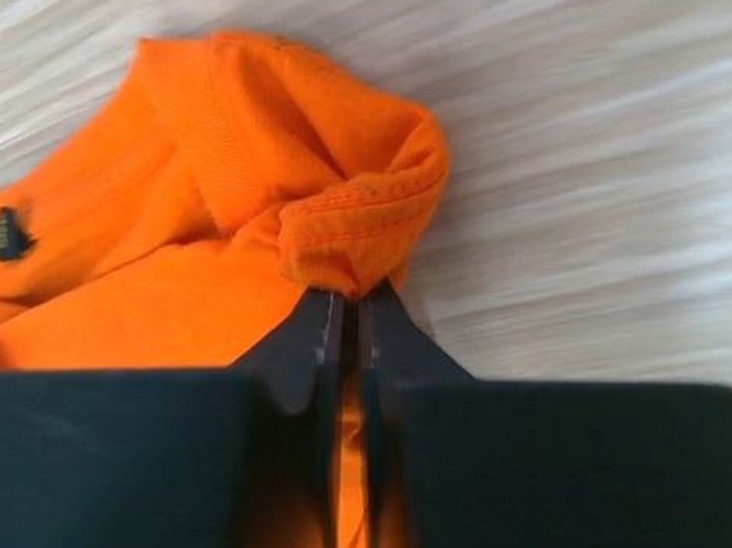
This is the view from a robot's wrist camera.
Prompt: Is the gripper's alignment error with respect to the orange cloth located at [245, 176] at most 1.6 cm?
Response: no

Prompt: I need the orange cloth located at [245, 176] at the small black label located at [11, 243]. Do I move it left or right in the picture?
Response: left

